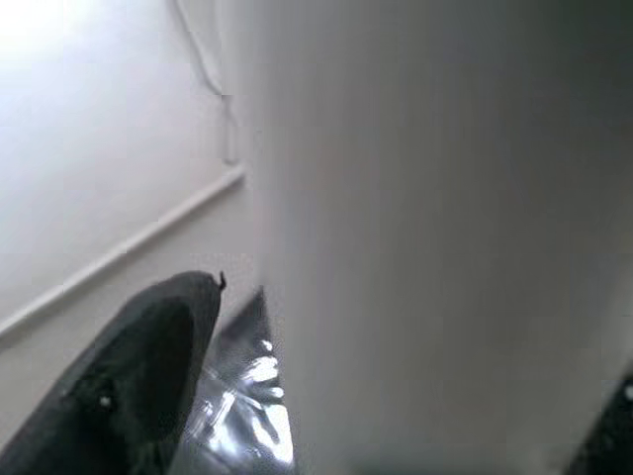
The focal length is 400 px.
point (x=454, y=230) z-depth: 2.7 in
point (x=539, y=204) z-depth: 2.5 in
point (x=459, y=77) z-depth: 2.3 in
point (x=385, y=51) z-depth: 2.6 in
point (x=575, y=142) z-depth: 2.6 in
